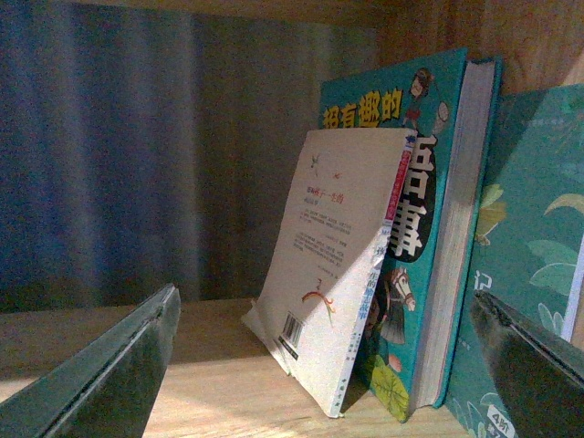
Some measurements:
> Tell me the distance from the viewpoint to point 545,361. Reply in plain English.
About 75 millimetres.
> Work out how far the thin white paperback seen at 332,273 is from the camera's viewpoint. Reply in plain English.
284 millimetres or so.
> How far off is the teal books seen at 428,219 from whoever took this picture? Reply in plain English.
Estimated at 235 millimetres.
